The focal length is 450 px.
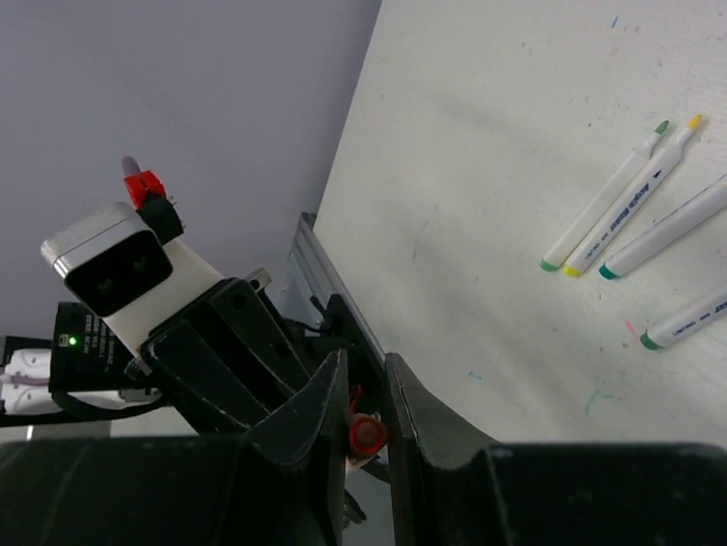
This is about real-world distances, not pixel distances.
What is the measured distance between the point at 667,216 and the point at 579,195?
0.061 m

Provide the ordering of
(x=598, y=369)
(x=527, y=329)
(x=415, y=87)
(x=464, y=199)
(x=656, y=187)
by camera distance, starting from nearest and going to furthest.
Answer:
(x=656, y=187) → (x=598, y=369) → (x=527, y=329) → (x=464, y=199) → (x=415, y=87)

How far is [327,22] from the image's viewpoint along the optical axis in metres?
0.575

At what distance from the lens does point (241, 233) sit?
71.7 centimetres

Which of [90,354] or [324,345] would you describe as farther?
[324,345]

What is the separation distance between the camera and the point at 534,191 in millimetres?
328

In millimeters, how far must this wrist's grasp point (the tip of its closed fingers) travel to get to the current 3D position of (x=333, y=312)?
440

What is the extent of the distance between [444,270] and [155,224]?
10.54 inches

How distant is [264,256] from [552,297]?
0.549 meters

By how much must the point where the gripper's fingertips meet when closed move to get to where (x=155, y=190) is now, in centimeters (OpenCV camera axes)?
(-10.4, -6.1, 6.5)

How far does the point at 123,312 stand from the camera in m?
0.214

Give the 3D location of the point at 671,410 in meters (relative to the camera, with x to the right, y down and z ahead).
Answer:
(0.162, 0.070, 0.239)

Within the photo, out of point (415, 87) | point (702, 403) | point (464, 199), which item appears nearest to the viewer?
point (702, 403)

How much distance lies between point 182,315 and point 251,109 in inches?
18.43

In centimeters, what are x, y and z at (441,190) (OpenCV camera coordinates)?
(6.5, -8.5, 42.3)

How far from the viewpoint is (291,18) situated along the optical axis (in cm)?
55.8

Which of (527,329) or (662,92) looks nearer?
(662,92)

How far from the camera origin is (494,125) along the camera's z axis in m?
0.367

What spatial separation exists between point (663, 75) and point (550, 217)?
0.342 ft

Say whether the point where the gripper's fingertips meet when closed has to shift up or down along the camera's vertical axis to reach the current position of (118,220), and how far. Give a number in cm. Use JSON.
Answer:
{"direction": "up", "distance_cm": 4.4}

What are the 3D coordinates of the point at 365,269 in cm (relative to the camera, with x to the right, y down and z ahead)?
(-0.9, -1.4, 54.6)

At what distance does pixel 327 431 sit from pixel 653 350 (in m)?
0.236

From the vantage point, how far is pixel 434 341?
42.2 cm

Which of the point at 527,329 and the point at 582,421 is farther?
the point at 527,329

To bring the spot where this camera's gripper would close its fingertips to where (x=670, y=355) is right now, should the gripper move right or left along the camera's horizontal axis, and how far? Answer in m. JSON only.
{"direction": "right", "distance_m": 0.164}

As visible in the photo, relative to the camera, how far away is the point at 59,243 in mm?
188

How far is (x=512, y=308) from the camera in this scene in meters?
0.340
